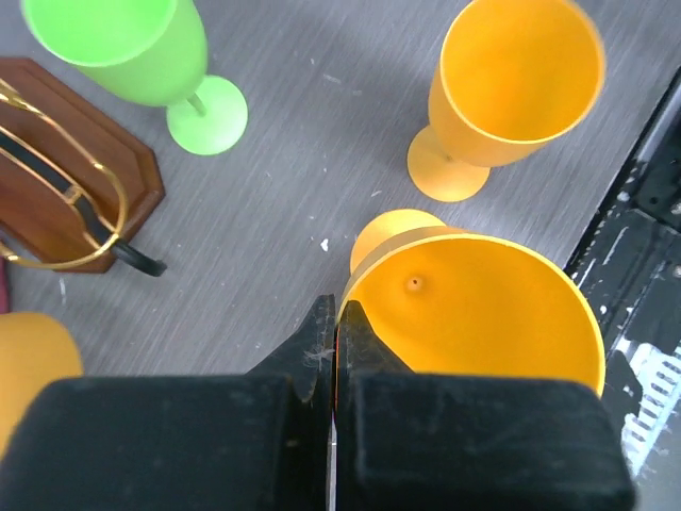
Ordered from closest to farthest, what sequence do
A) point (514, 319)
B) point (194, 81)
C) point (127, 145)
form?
point (514, 319) < point (194, 81) < point (127, 145)

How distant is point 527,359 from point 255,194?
0.923 feet

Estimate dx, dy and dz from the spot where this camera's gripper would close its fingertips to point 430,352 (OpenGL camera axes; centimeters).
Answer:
(4.3, -2.7, -4.2)

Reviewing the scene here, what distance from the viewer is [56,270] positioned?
0.370 metres

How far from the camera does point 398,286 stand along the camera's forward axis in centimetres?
20.6

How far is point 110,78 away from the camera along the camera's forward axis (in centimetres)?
22.8

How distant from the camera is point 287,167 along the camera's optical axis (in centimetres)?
37.7

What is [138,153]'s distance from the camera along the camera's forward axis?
367 millimetres

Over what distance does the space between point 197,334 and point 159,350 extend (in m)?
0.037

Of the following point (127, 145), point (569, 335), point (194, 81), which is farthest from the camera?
point (127, 145)

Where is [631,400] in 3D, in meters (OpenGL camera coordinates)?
(0.249, -0.123, -0.354)

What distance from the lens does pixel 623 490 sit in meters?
0.029

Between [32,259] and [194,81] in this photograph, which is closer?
[194,81]

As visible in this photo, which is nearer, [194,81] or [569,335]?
[569,335]

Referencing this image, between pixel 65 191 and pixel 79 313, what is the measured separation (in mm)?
110

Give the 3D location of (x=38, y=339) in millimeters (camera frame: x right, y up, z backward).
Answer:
(-179, -48, -243)

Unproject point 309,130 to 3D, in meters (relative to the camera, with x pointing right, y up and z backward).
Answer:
(-0.029, 0.116, -0.379)

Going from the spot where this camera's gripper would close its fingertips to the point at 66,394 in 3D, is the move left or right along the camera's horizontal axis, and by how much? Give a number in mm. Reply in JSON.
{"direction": "left", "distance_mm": 20}

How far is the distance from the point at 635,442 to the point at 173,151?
0.480 metres

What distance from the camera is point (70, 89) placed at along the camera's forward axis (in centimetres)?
37.8

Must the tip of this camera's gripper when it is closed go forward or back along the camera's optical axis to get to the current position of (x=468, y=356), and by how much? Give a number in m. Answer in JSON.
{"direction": "forward", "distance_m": 0.034}

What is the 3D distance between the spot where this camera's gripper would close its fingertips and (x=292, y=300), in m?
0.225

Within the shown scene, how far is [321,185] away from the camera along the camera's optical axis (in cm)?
37.6

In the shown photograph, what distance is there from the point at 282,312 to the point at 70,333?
193 millimetres

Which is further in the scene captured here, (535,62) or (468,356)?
(535,62)

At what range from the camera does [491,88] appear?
28.5 centimetres

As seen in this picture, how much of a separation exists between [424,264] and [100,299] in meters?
0.311
